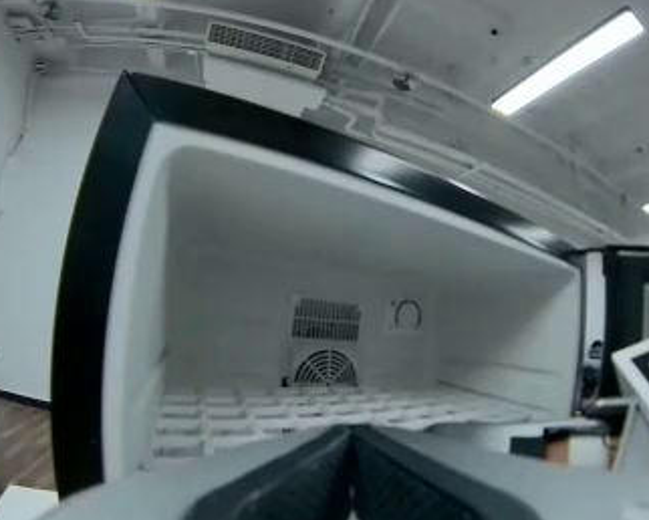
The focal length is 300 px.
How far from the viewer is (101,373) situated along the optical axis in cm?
9.7

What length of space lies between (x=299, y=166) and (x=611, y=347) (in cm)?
32.0

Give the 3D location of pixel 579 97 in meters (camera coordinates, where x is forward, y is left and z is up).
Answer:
(2.438, -2.665, 1.768)

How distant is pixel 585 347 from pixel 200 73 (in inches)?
128.82

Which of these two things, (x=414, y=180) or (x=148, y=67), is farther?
(x=148, y=67)

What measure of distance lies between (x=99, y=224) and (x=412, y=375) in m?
0.405

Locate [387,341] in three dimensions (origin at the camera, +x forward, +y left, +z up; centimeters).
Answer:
(39.2, -8.5, -10.9)

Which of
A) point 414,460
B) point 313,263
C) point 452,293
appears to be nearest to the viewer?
point 414,460

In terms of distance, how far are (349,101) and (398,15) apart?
0.842 metres

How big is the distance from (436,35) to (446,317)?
2861 mm

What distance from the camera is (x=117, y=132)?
0.352 ft

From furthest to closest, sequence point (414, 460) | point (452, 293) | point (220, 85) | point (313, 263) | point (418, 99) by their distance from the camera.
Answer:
point (418, 99)
point (220, 85)
point (452, 293)
point (313, 263)
point (414, 460)

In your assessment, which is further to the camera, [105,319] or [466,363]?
[466,363]

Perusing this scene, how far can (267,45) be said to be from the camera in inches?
76.95

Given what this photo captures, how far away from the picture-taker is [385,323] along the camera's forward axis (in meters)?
0.395

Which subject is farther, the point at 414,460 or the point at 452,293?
the point at 452,293

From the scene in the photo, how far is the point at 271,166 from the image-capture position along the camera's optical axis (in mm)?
135

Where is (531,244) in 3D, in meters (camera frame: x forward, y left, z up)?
(0.218, -0.167, 0.014)

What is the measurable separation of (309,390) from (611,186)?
547.9 centimetres

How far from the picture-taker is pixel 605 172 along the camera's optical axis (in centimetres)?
349.5

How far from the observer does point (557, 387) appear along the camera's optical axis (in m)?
0.249

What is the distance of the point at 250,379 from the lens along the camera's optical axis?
31.3cm

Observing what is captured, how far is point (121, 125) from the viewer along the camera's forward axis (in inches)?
4.25
